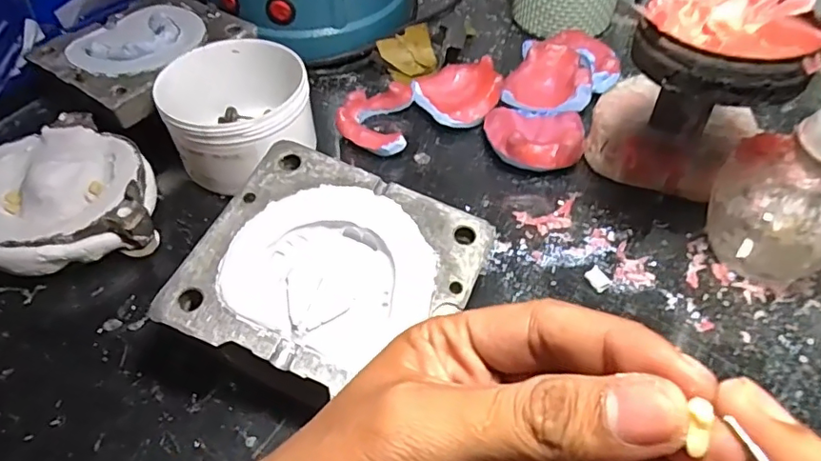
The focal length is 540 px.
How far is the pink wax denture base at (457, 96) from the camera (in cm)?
40.6
